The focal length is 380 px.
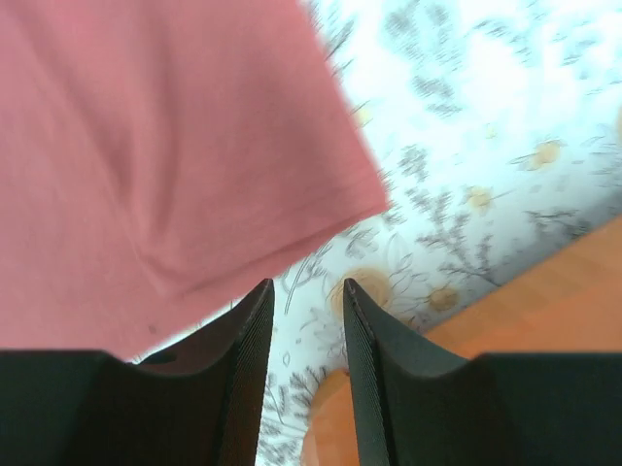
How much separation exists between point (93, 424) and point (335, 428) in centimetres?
19.9

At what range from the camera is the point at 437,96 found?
0.200 meters

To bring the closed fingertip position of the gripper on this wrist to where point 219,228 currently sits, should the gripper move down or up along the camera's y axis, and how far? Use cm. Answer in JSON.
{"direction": "up", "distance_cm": 2.4}

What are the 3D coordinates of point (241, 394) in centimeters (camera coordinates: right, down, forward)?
(-1.5, 3.3, 7.9)

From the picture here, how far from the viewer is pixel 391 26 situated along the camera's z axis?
0.184 metres

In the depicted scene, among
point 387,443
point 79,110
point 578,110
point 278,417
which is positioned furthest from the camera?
point 278,417

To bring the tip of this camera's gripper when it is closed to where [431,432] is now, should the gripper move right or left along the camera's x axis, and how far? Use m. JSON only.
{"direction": "right", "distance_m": 0.017}

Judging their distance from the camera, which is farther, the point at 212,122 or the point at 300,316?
the point at 300,316

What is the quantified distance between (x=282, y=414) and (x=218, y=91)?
206 mm

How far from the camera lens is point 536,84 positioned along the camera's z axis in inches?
8.16

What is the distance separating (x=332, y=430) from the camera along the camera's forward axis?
209 millimetres

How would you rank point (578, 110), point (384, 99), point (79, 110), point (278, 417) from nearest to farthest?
point (79, 110) < point (384, 99) < point (578, 110) < point (278, 417)

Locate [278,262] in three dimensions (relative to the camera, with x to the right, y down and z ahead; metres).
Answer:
(-0.019, 0.014, 0.218)

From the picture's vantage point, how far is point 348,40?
0.601 feet

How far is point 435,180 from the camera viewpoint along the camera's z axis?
8.53 inches

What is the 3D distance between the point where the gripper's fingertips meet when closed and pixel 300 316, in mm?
89

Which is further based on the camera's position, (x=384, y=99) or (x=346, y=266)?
(x=346, y=266)

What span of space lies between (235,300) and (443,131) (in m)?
0.150

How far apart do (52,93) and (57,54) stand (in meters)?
0.017

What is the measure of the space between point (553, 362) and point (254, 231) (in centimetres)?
18.3

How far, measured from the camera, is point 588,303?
184mm

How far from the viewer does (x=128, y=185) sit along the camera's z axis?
0.619 feet

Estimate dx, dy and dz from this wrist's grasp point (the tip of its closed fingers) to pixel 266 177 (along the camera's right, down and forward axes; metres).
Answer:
(-0.022, -0.050, 0.049)

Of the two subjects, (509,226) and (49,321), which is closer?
(49,321)

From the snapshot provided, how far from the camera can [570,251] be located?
0.715 feet

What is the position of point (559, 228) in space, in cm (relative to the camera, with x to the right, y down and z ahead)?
(16.0, -0.6, 24.3)

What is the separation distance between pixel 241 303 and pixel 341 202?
109 mm
